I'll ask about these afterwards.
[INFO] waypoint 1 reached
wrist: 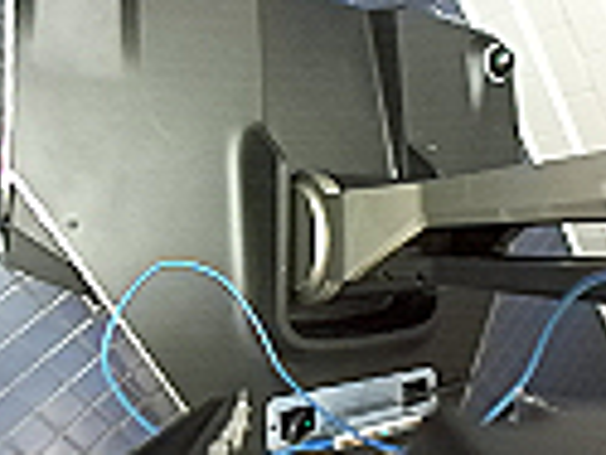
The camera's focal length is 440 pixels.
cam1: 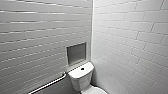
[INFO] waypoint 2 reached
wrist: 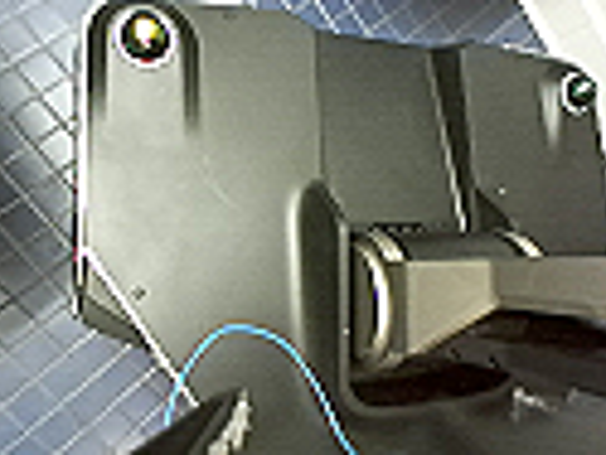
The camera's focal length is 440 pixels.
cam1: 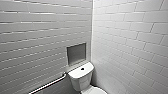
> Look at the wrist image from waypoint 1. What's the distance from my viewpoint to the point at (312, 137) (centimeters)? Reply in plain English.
The camera is separated from the point at (312, 137) by 51.6 cm.
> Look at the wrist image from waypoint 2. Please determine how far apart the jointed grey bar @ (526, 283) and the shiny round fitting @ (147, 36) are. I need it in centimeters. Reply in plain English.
In the real scene, the jointed grey bar @ (526, 283) and the shiny round fitting @ (147, 36) are separated by 36.4 cm, point to point.
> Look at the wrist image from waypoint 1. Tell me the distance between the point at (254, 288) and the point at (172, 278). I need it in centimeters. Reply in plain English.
Going straight from the point at (254, 288) to the point at (172, 278) covers 7.8 cm.
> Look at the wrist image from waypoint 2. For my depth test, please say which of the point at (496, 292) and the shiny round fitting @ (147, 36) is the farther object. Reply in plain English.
From the camera's viewpoint, the farther of the point at (496, 292) and the shiny round fitting @ (147, 36) is the shiny round fitting @ (147, 36).
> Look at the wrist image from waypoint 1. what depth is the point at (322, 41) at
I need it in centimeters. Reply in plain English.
The depth at the point at (322, 41) is 55.3 cm.
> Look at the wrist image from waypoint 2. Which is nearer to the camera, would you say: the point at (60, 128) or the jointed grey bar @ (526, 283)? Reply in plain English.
Of the point at (60, 128) and the jointed grey bar @ (526, 283), nearest the camera position is the jointed grey bar @ (526, 283).
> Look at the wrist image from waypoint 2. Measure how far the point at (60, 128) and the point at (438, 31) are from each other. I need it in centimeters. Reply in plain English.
Going straight from the point at (60, 128) to the point at (438, 31) covers 71.6 cm.
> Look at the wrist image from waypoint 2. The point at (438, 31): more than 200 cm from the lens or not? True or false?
false
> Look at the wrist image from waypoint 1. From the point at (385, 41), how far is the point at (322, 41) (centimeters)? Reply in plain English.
As the crow flies, the point at (385, 41) to the point at (322, 41) is 8.6 cm.
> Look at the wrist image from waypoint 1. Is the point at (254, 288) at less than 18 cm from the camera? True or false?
false
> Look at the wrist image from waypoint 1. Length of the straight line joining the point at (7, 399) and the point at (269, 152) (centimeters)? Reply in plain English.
Measured point to point, the point at (7, 399) and the point at (269, 152) are 52.2 cm apart.
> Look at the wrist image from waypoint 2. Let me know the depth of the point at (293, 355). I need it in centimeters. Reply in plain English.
The depth of the point at (293, 355) is 40.2 cm.
